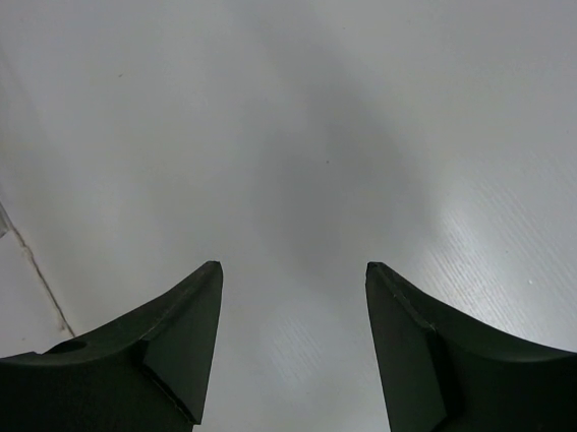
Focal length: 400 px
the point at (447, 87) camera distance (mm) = 322
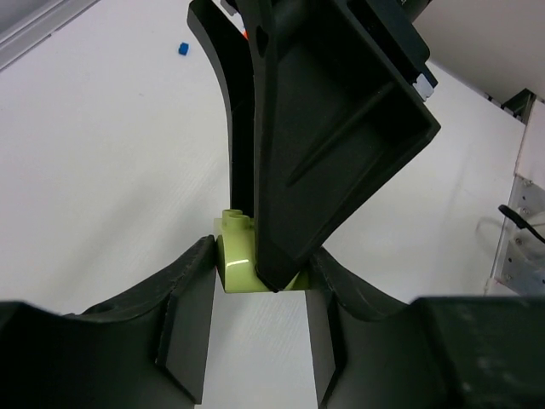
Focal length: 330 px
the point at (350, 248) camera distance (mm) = 442
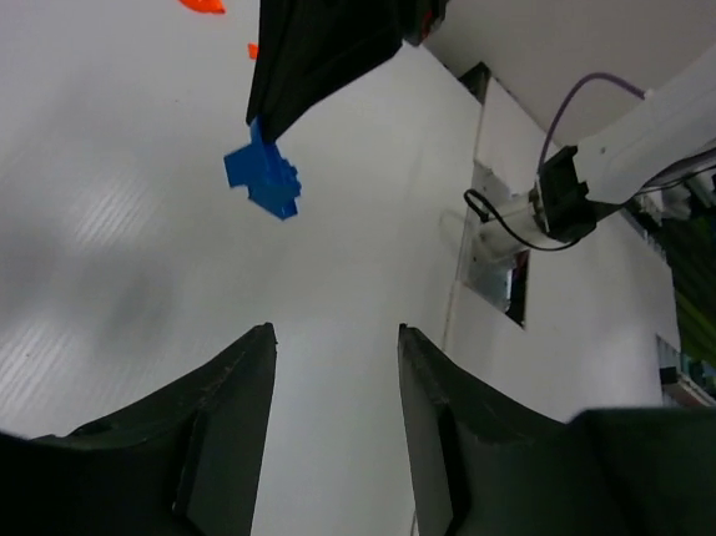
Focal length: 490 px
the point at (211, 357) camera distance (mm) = 361
